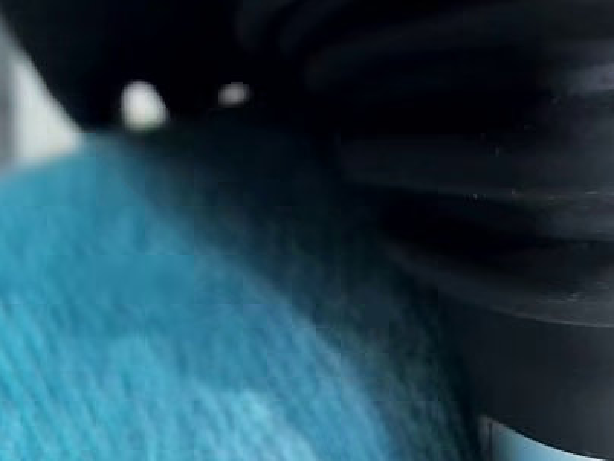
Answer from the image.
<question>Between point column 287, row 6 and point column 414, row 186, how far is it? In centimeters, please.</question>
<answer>3.0cm</answer>
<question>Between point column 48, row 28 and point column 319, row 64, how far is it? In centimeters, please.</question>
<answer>5.9cm</answer>
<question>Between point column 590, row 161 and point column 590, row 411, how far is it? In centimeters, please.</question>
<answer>3.3cm</answer>
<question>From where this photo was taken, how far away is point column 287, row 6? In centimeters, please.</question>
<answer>7.1cm</answer>
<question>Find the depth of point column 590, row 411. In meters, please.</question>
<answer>0.064m</answer>
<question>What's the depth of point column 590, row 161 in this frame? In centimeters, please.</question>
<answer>5.5cm</answer>
